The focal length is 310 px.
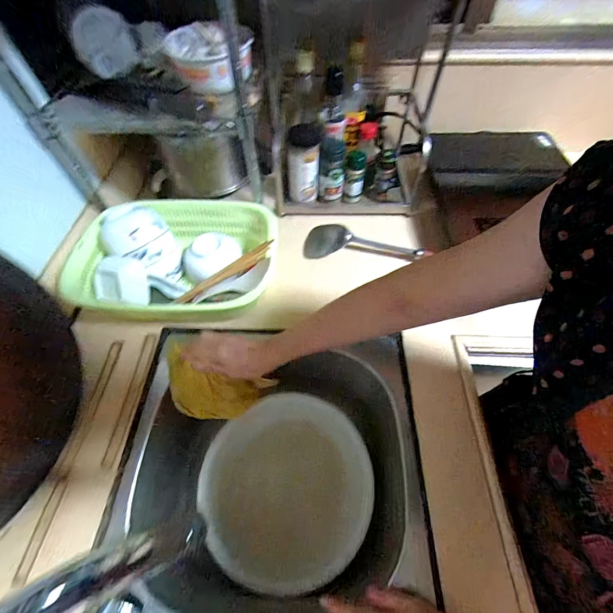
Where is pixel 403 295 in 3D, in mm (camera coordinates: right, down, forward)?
(112, -12, 354)

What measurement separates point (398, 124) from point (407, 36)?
0.195m

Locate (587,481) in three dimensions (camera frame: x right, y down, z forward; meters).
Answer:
(0.185, 0.116, 0.202)

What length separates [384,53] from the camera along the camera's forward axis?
24.70 inches

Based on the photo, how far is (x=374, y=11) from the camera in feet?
1.537

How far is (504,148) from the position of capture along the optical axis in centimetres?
81.2

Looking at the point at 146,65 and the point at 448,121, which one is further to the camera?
the point at 448,121

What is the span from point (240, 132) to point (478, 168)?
70.4 centimetres

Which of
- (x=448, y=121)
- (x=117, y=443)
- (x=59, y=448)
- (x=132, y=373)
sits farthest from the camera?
(x=448, y=121)

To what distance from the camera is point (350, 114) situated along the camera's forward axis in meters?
0.635

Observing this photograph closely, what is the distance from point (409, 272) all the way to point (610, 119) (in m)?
0.991

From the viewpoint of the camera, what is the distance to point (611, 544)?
0.636ft

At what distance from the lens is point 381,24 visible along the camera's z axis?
523 mm

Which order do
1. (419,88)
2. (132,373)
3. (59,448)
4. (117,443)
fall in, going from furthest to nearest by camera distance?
(419,88) → (132,373) → (117,443) → (59,448)

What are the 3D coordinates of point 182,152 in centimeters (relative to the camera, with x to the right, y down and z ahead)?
(-25.6, -31.7, 62.8)

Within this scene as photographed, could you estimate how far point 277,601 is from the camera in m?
0.430

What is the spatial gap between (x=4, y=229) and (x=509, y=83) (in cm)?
113.0

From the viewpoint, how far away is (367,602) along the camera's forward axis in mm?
354

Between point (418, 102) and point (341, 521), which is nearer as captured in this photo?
point (341, 521)

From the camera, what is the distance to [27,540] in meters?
0.379

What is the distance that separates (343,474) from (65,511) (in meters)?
0.413

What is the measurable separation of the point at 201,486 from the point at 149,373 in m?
0.215

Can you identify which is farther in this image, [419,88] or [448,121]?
[448,121]
